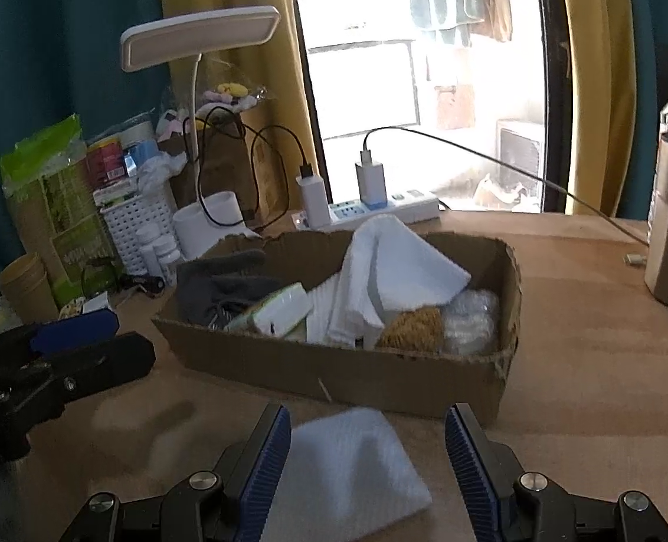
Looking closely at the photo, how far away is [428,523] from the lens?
151mm

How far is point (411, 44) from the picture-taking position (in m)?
1.47

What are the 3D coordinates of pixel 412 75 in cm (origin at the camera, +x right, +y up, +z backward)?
(35.5, 97.2, -157.4)

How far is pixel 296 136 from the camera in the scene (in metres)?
0.59

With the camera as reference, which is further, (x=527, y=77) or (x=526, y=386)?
(x=527, y=77)

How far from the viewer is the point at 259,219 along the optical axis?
54.1 cm

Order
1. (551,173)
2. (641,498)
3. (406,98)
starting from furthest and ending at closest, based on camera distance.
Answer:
(406,98) > (551,173) > (641,498)

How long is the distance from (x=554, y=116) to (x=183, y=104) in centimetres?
106.4

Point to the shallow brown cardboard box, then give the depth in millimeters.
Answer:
(372, 373), 194 millimeters

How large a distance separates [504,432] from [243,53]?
64.0 centimetres

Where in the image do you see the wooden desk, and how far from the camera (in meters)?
[608, 413], 0.172 meters

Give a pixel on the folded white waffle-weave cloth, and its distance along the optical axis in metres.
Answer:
(340, 485), 0.179 metres

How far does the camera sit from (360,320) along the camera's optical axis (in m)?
0.21

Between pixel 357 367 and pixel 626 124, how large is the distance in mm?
987

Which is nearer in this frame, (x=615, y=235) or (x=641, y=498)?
(x=641, y=498)

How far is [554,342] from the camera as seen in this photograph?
0.779ft

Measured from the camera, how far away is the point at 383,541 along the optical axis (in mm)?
147

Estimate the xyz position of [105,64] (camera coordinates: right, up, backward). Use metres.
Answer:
(-0.440, 0.406, -0.509)

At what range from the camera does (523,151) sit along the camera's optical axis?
59.14 inches

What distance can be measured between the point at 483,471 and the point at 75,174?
53.5 centimetres
